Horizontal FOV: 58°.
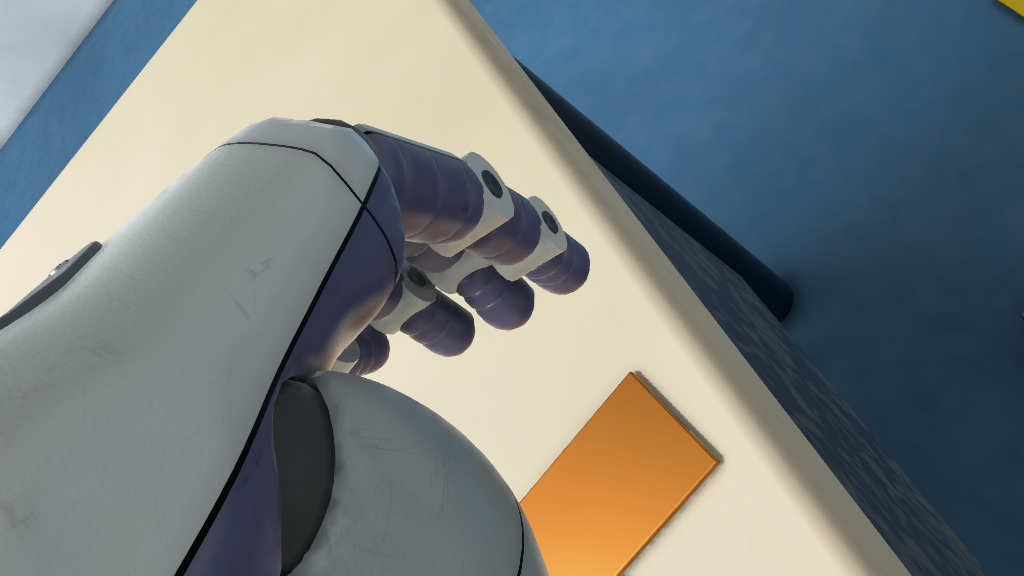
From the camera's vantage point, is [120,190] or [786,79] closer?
[120,190]

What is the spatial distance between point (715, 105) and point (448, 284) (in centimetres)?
122.6

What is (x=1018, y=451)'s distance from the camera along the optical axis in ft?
3.192

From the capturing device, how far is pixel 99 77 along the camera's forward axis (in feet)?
9.509

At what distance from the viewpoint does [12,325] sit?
0.091 m

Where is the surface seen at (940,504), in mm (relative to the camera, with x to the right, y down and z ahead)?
(466, 236, 1002)

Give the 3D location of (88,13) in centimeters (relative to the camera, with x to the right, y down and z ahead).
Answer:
(-140.1, -90.8, 304.6)

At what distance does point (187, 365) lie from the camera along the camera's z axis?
88mm

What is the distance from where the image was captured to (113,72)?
284.2 centimetres

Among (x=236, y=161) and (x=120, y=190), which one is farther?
(x=120, y=190)

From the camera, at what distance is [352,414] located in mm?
100

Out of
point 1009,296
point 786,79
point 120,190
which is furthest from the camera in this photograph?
point 786,79

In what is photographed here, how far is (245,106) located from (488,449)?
32.8 cm

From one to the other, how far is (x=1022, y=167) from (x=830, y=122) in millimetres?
253

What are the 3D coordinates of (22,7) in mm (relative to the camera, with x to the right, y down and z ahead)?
(-1569, -899, 2952)

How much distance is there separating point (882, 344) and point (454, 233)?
1.032 m

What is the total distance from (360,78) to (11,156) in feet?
10.198

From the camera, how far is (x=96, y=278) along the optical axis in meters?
0.099

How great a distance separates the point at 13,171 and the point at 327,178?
11.197ft

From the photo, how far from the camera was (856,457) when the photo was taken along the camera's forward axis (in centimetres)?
74.4

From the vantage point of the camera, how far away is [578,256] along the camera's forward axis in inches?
8.45

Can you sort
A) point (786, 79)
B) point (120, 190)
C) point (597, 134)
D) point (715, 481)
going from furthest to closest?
1. point (786, 79)
2. point (597, 134)
3. point (120, 190)
4. point (715, 481)

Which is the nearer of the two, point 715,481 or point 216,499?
point 216,499
